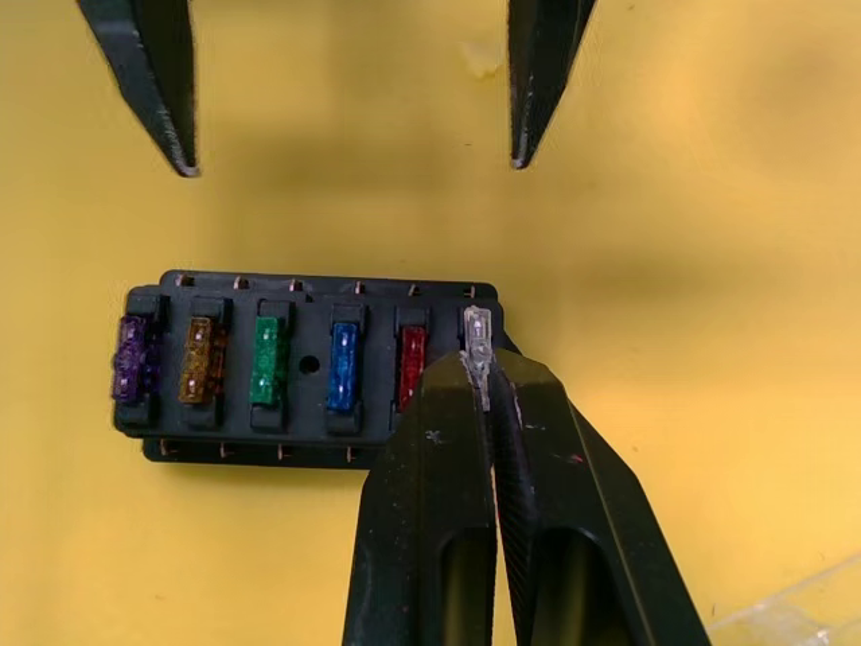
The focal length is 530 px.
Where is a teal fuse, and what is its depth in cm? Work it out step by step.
Pixel: (271, 343)
Edge pixels: (265, 404), (273, 317)
Span in the image = sqrt((273 - 265)**2 + (404 - 317)**2) = 87 px
Actual span ~ 2.0 cm
Distance = focal length * actual span / span in the image = 530 * 2.0 / 87 = 12.2 cm
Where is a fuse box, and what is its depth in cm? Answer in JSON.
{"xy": [244, 369], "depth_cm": 12.2}
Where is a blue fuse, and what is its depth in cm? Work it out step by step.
Pixel: (345, 333)
Edge pixels: (340, 412), (347, 324)
Span in the image = sqrt((347 - 340)**2 + (412 - 324)**2) = 88 px
Actual span ~ 2.0 cm
Distance = focal length * actual span / span in the image = 530 * 2.0 / 88 = 12.0 cm
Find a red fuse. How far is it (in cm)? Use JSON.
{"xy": [413, 337], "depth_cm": 12.5}
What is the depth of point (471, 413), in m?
0.073
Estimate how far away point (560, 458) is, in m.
0.067
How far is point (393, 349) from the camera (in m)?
0.126
